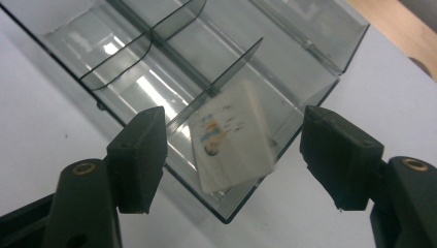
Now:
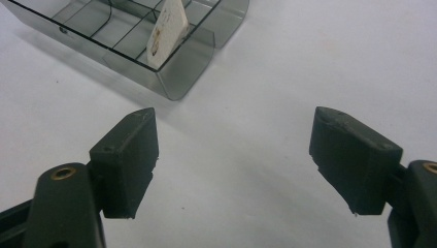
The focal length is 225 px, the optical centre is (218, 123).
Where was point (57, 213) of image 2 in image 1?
on the gripper
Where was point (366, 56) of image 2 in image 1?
hidden
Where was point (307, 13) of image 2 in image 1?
[358, 119]
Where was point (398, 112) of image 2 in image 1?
out of view
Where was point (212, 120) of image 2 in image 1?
[249, 237]
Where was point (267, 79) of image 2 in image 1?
[309, 195]
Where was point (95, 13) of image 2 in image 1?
[126, 40]
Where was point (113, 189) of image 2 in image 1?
on the gripper
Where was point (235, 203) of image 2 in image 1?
out of view
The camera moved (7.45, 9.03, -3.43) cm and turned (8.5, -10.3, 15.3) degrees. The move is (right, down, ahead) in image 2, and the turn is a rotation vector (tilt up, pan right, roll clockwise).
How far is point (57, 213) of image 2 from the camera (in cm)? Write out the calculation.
In image 1: it moves with the camera, so can't triangulate
Estimated depth ≈ 5.2 cm
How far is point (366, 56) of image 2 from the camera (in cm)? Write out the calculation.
In image 1: hidden, so can't triangulate
Estimated depth ≈ 18.7 cm
